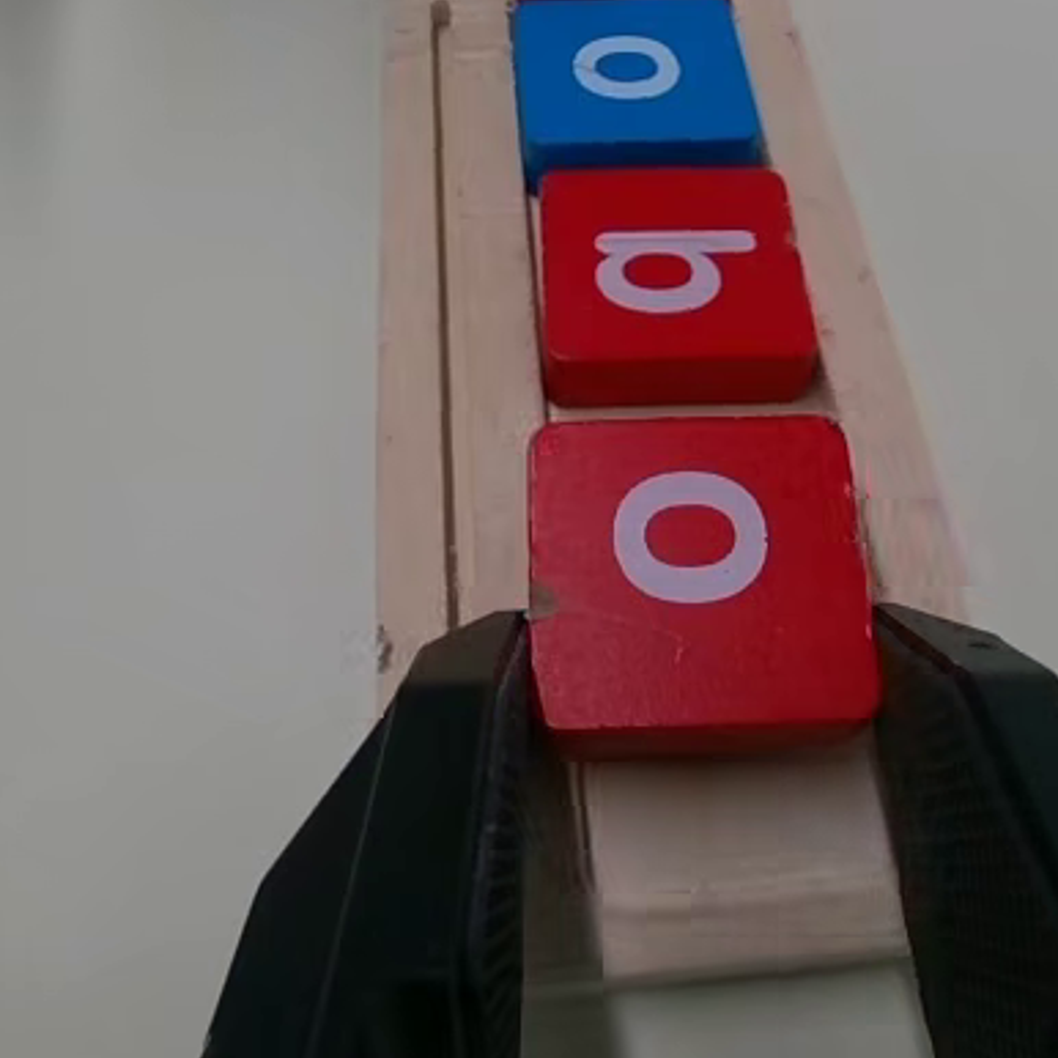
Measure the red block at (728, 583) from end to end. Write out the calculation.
True span ≈ 2.9 cm
Endpoints: (532, 591), (867, 579)
Span in the image = √((867 - 532)² + (591 - 579)²) = 335 px
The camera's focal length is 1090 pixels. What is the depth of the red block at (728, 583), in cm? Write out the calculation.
Distance from the camera = focal length × true span / span in the image = 1090 × 2.9 / 335 = 9.4 cm
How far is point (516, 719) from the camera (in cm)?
8.5
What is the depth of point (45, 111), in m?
0.158
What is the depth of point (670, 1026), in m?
0.100
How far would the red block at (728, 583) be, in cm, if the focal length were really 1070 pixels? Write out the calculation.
Distance from the camera = focal length × true span / span in the image = 1070 × 2.9 / 335 = 9.3 cm
